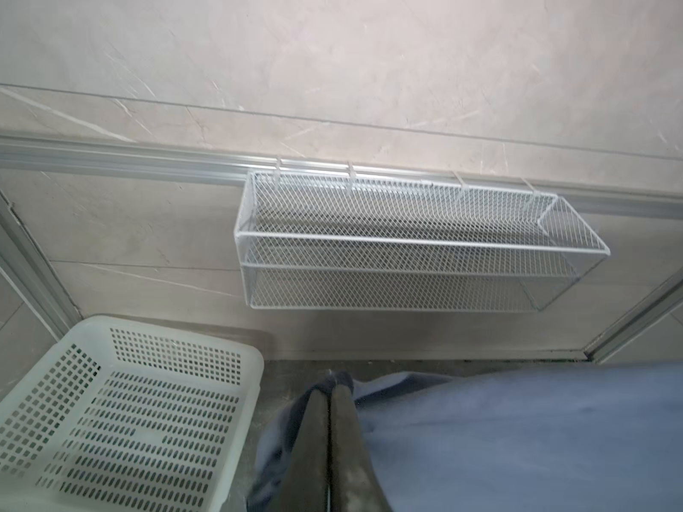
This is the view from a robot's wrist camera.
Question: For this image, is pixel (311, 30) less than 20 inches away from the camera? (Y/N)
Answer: Y

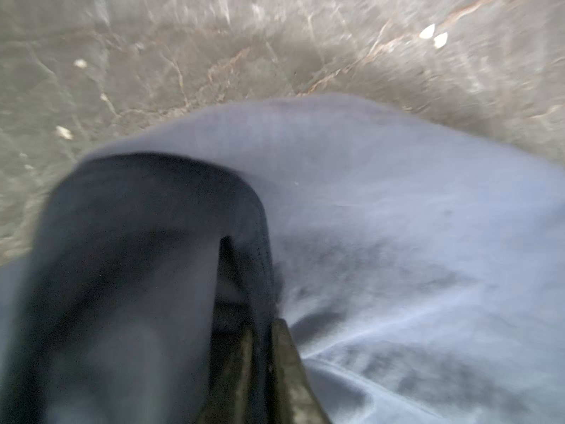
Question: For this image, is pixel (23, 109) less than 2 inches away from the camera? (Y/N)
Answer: N

